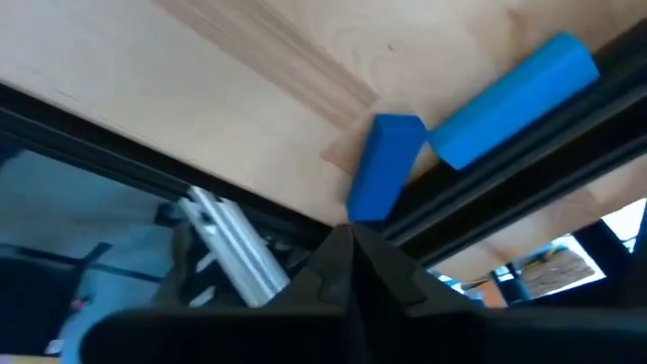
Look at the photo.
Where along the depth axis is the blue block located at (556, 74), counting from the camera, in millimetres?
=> 148
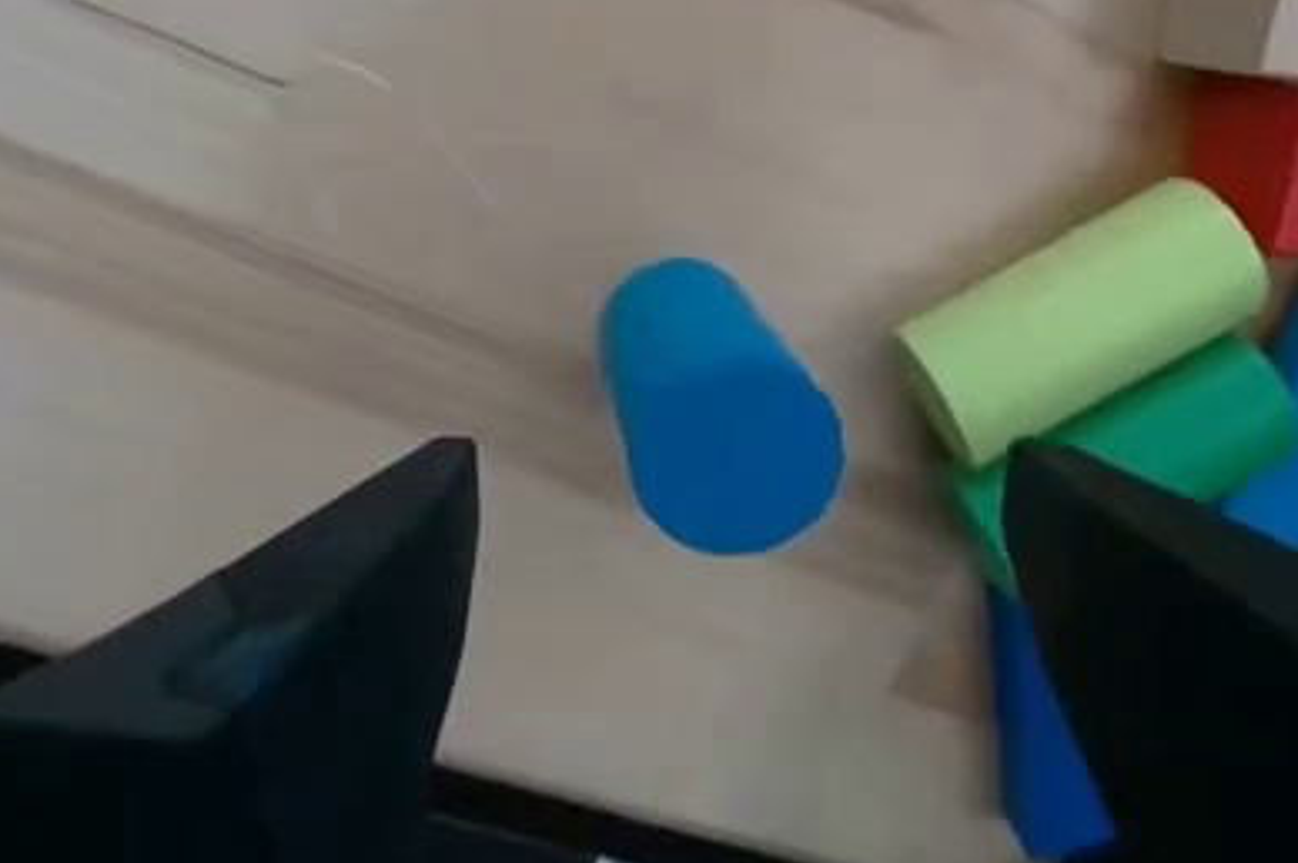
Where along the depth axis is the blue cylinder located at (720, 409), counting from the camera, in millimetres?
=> 152
